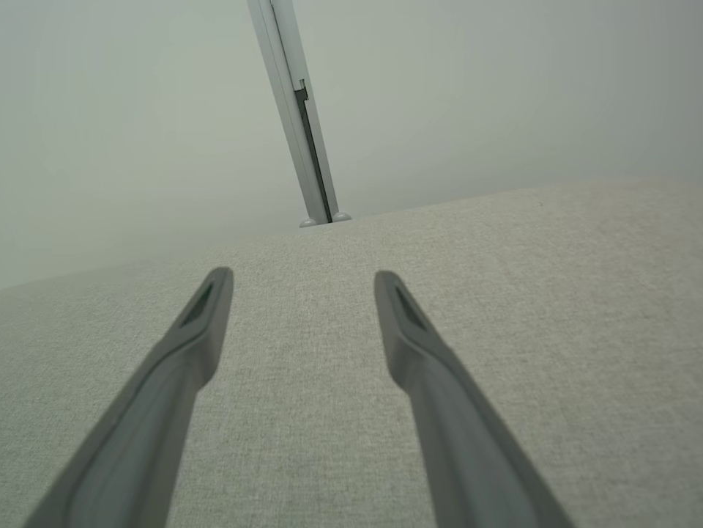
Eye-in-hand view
### Is the spot at pixel 372,81 nearer the camera than the spot at pixel 269,492 is? True or false?
False

### depth from camera for the spot at pixel 253,187
Give it in inches. Number only.
27.9

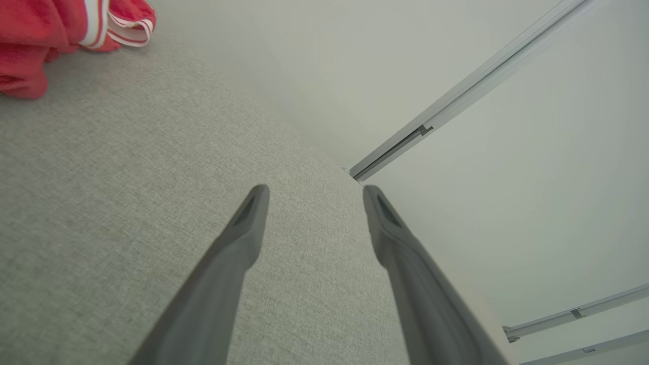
### Is the spot at pixel 135,55 nearer the camera than the spot at pixel 156,170 is? True or false?
False

### depth from camera for the spot at pixel 193,142
Give it in inches. Number only.
9.4

